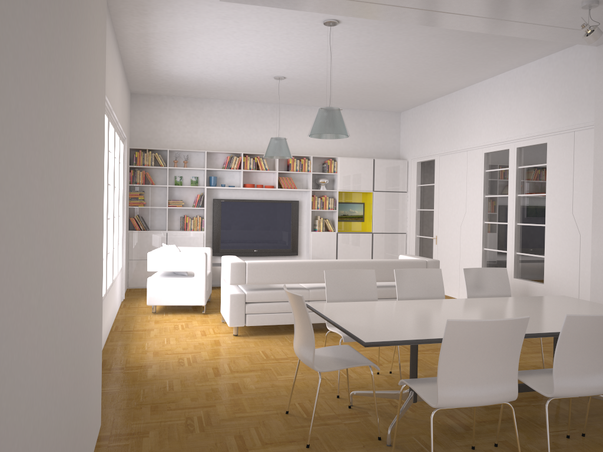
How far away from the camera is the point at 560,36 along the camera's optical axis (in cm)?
551

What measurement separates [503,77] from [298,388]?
18.6 ft

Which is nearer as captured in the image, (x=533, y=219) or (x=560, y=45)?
(x=560, y=45)

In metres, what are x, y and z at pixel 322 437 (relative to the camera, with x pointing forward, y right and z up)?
(3.33, 0.13, -1.42)

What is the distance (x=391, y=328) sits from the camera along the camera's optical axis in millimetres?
3246

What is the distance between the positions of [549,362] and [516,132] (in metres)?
3.48

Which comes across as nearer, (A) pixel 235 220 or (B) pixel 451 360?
(B) pixel 451 360

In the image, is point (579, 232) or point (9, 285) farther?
point (579, 232)

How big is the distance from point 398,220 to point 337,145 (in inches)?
76.7

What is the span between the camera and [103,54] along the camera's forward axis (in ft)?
10.7

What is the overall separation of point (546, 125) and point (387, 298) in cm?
308

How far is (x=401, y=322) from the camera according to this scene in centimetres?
344

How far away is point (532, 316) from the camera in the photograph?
3712 mm

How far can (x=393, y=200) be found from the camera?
10461 mm

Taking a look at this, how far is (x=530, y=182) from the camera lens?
7123 millimetres

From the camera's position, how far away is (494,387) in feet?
8.84

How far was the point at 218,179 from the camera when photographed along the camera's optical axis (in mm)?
9837

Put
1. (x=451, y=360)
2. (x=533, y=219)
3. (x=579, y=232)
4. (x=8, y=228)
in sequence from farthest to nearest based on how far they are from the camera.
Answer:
(x=533, y=219) > (x=579, y=232) > (x=451, y=360) > (x=8, y=228)

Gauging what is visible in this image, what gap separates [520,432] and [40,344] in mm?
3095

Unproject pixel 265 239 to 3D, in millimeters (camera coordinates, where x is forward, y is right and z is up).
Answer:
(10012, -694, -475)

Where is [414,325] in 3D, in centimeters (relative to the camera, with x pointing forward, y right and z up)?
(334, 72, -71)

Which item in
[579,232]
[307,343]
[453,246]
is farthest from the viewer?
[453,246]

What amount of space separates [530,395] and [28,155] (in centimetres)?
407
